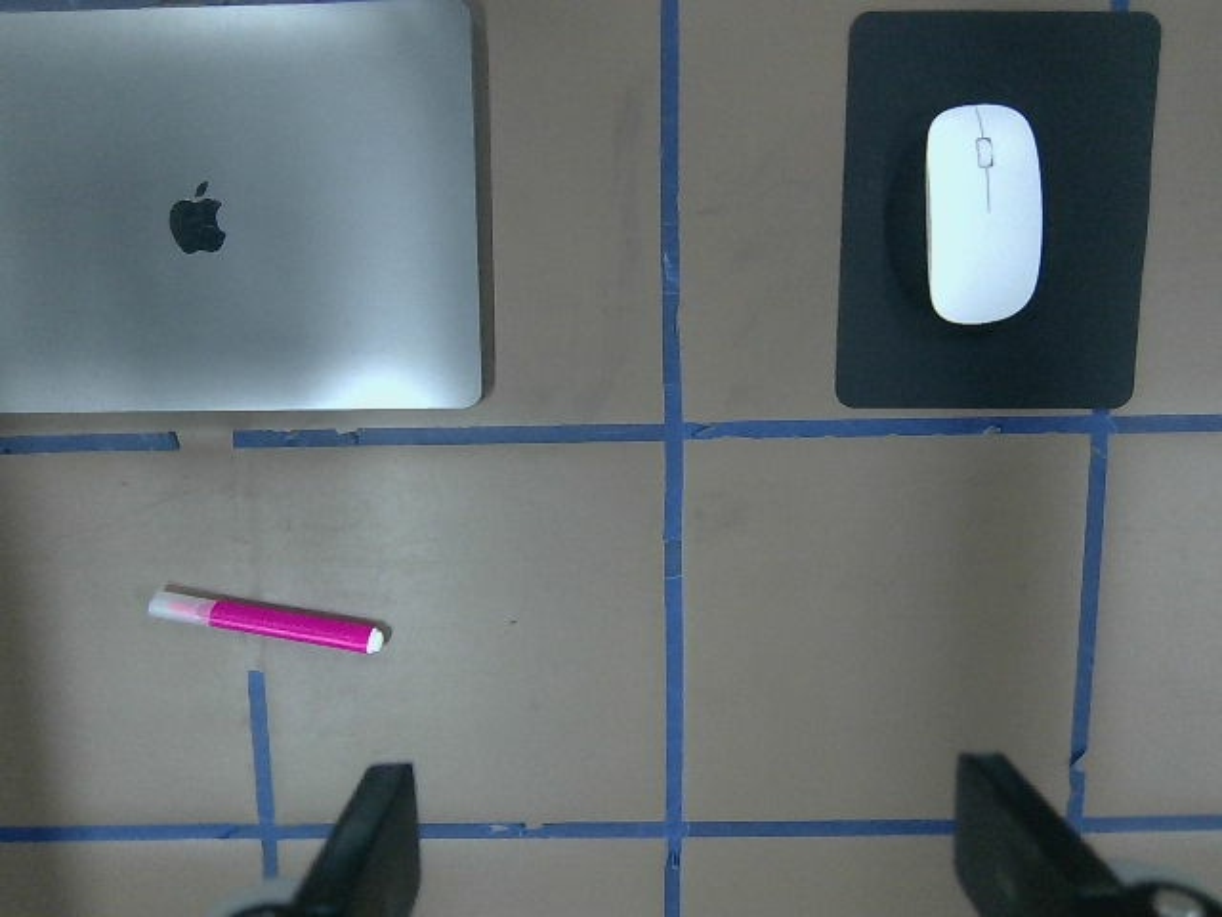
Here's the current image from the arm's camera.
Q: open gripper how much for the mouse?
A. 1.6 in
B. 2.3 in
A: B
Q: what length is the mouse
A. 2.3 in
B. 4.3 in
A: B
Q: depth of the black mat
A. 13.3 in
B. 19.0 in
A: B
